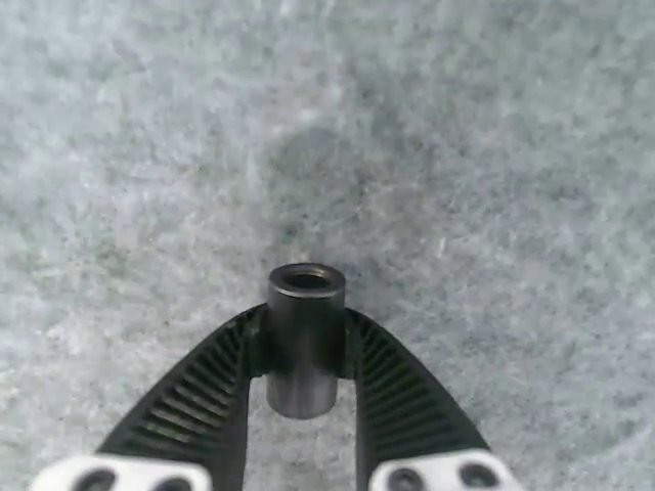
Seen from the camera, the spot at [113, 209] lies at a depth of 12.1 cm.
The spot at [288, 341] appears at a camera distance of 10.9 cm.
distance from the spot at [73, 426] to the spot at [113, 209] is roughly 6.9 cm
